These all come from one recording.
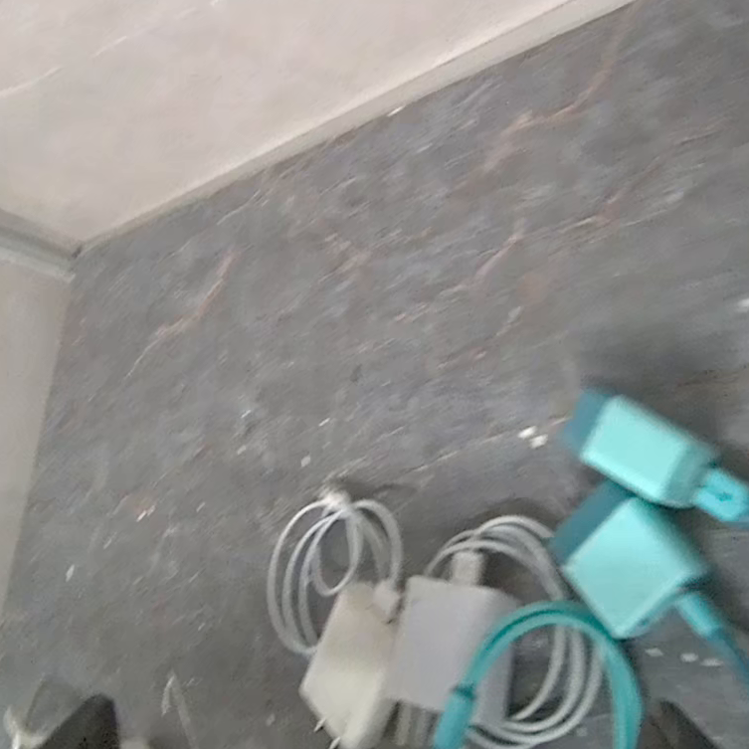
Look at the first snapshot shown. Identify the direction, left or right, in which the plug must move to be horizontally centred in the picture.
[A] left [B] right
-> A
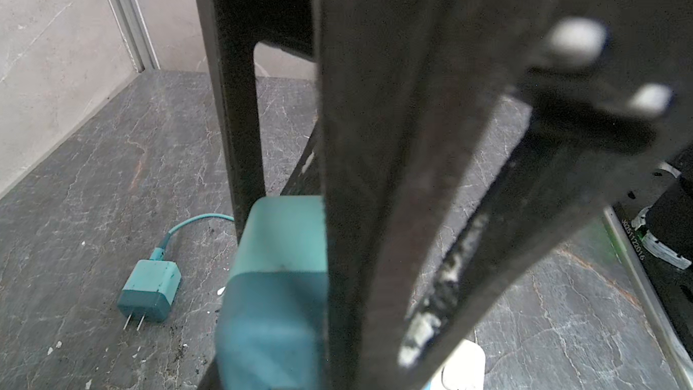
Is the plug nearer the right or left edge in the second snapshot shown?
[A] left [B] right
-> A
